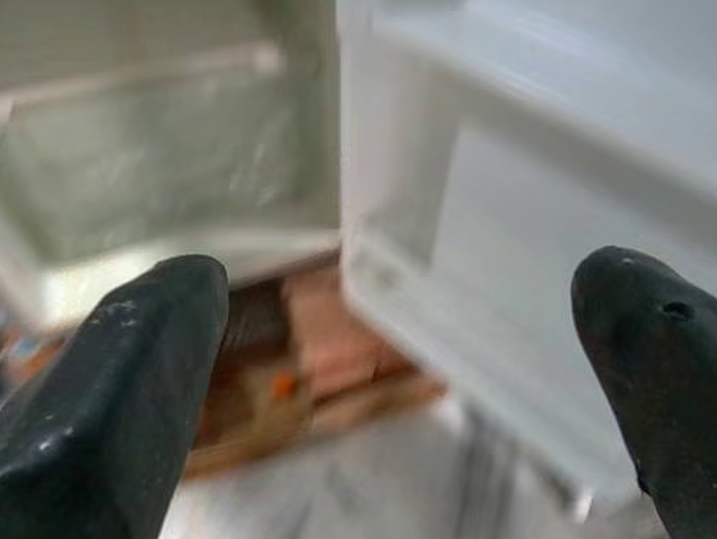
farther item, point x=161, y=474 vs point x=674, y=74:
point x=674, y=74
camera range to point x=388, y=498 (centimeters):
80
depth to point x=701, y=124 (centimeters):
31
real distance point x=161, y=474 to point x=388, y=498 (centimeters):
79
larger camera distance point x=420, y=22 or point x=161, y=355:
point x=420, y=22
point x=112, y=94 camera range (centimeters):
55
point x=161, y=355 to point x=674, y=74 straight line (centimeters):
35
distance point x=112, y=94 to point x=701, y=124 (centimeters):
51
